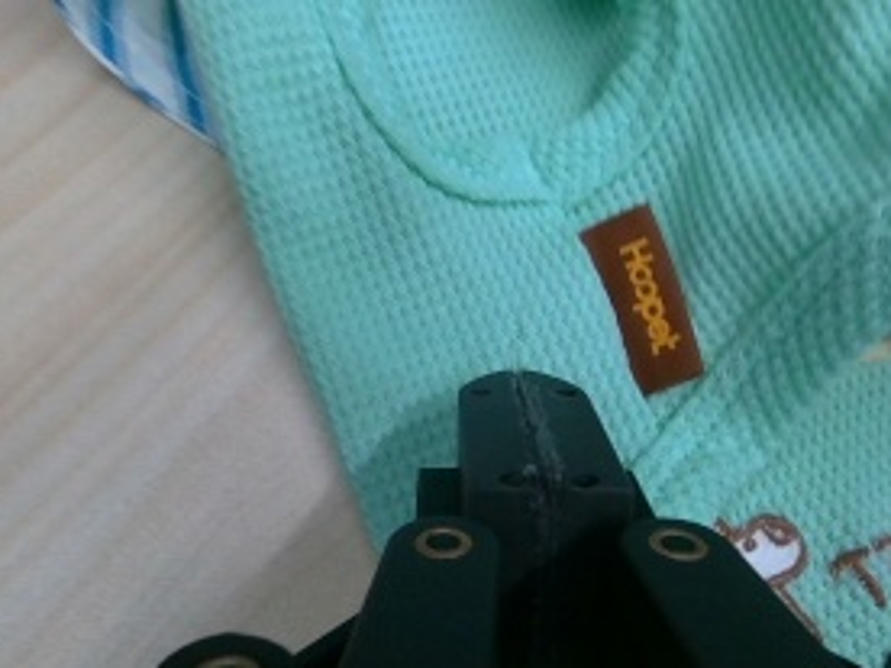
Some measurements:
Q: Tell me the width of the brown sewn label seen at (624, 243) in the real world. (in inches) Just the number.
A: 0.5
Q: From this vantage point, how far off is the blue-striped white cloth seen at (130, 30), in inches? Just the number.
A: 5.5
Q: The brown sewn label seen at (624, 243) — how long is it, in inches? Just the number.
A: 1.3
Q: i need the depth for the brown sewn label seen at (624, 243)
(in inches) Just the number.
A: 5.1
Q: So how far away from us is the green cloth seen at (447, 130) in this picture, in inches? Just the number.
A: 5.3
